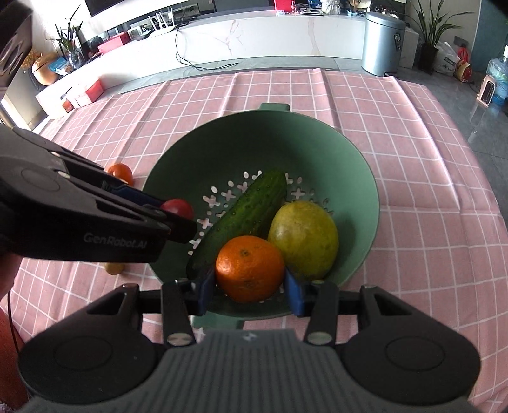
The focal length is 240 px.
Operator: To place the green colander at the small tan round fruit at <113, 268>, which direction across the image would it travel, left or right?
Robot: left
Operator: The small tan round fruit at <113, 268> stays put; if you carried the long dark green bumpy cucumber there, would you move it right or left across the image?
Robot: left
Operator: The orange at <249, 266> needs to end up where the green colander at <209, 168> is; how far left/right, up/down and forward/back should it go by the camera's axes?
Robot: left: 45 mm, up: 77 mm, forward: 130 mm
Operator: Where the green colander at <209, 168> currently is, that's where the small red tomato at <178, 207> should go; what's the move in the camera's left/right, up/down and forward/back directions?
Robot: right: 8 mm, up: 45 mm, forward: 83 mm
Operator: Does the orange at <249, 266> measure wider than 63 mm? (yes/no)
Robot: no
Operator: The small tan round fruit at <113, 268> is where the orange at <249, 266> needs to go. Does it have to move closer to the camera or farther from the camera?
Robot: farther
Operator: Looking at the frame, which way is the green colander from the small tan round fruit at <113, 268>, up or down?
Robot: up
